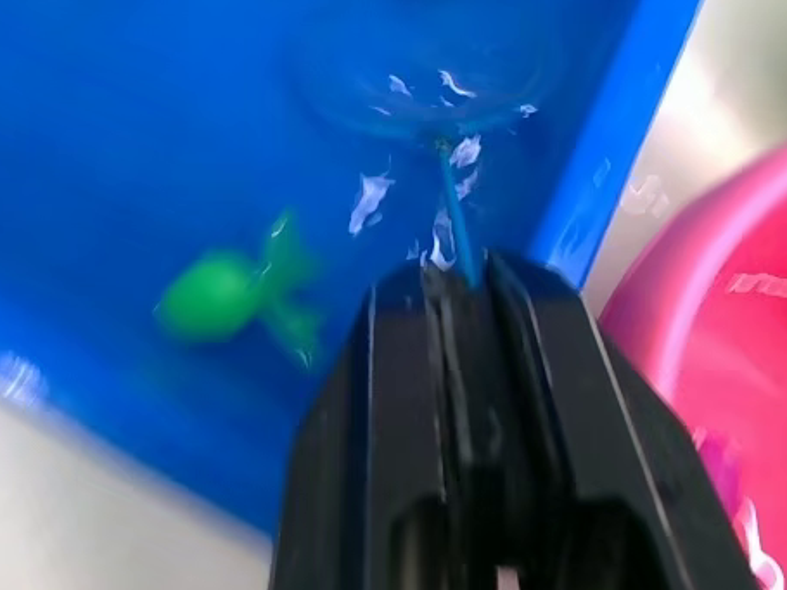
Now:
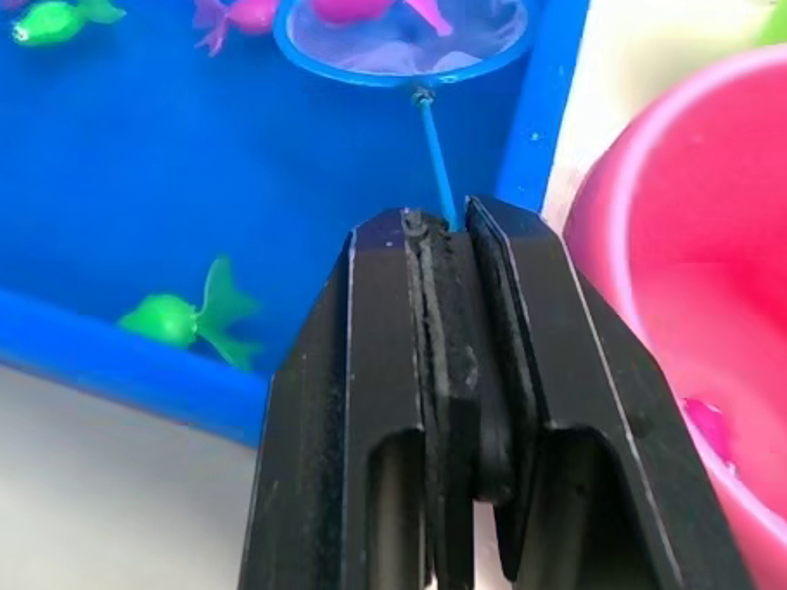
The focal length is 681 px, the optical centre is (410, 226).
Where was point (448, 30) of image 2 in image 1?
moved
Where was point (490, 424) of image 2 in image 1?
on the gripper
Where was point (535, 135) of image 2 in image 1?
moved
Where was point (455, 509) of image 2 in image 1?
on the gripper
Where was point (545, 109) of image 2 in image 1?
moved
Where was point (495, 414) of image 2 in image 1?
on the gripper
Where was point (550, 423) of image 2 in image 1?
on the gripper
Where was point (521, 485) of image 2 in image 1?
on the gripper
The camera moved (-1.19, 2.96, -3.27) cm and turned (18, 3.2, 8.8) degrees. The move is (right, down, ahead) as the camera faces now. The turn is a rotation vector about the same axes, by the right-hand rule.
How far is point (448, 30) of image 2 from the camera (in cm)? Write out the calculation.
In image 1: it moved, so can't triangulate
Depth by eye: about 20.0 cm
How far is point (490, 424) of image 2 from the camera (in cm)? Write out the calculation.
In image 1: it moves with the camera, so can't triangulate
Depth by eye: about 6.2 cm
